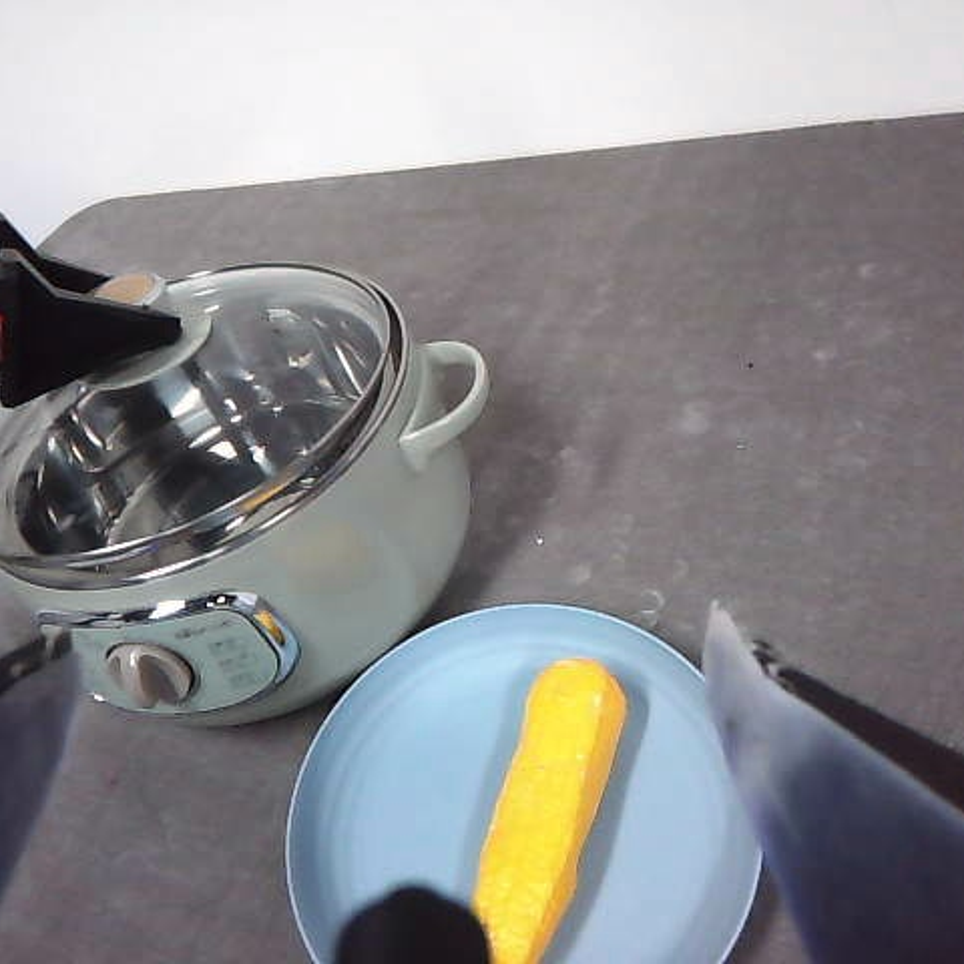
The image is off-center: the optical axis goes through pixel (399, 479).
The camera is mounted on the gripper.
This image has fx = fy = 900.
I'm trying to figure out where the stubby yellow cob is compared to the tips of the gripper fingers. Can you give me x, y, z in m? The axes follow the camera: x forward, y left, z up.
Answer:
(0.230, -0.062, -0.096)
